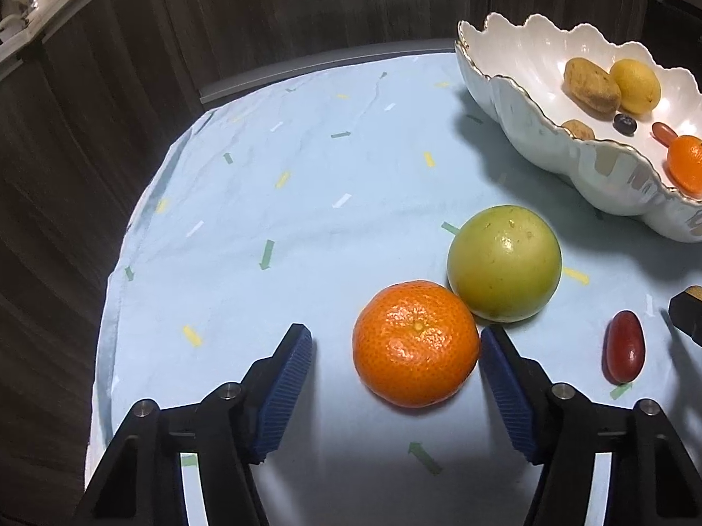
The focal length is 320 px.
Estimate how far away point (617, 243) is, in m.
0.149
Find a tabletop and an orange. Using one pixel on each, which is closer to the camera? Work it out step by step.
Tabletop: at (296, 206), depth ≈ 17.6 cm
Orange: at (416, 343), depth ≈ 9.4 cm
Comparison: 9.4 < 17.6
Closer: orange
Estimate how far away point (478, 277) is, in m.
0.110
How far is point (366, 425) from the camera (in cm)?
10.6
